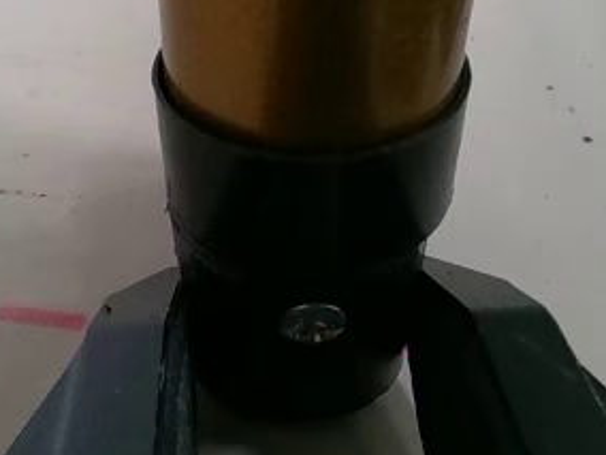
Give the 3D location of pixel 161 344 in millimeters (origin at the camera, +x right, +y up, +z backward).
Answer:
(-13, -10, -74)

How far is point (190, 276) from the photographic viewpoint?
0.086 m

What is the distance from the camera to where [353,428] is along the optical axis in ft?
0.336

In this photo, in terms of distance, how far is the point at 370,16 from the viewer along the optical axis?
0.208 feet

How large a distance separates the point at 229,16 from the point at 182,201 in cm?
2.1

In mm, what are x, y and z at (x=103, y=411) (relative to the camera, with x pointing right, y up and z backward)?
(-16, -14, -66)

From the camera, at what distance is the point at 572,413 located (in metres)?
0.068

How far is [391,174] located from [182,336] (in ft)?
0.088

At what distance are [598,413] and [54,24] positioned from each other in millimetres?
116

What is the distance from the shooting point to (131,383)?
69 mm

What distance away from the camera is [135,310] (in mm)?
80

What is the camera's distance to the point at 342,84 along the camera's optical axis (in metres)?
0.066

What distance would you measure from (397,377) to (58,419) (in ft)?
0.170

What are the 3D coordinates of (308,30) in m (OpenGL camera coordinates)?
(0.000, 0.015, -0.063)

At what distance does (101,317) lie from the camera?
7.9cm

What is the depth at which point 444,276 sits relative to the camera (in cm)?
8.7
